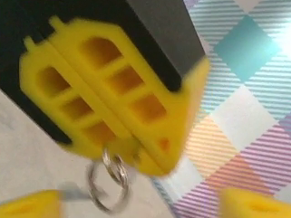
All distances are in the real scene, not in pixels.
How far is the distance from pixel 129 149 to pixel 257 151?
0.565 m

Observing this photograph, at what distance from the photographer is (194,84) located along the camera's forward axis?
0.105 metres

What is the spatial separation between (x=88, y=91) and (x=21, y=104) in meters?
0.023

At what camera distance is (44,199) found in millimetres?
86

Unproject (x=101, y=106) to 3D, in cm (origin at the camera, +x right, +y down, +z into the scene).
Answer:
(-1.3, -0.1, 10.5)

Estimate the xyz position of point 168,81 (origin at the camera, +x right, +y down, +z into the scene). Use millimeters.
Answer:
(6, -8, 98)

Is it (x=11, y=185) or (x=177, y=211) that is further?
(x=177, y=211)

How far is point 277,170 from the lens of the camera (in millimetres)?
623

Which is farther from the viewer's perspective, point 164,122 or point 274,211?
point 164,122

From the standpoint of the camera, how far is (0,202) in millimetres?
458

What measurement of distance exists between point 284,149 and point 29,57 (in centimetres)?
58.8

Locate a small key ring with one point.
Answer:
(108, 182)

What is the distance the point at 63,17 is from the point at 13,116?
52.0 cm

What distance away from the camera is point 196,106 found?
0.112 metres

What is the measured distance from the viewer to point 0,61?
10.1 cm

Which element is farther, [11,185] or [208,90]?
[208,90]

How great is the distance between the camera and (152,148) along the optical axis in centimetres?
11.2

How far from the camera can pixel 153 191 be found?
27.42 inches
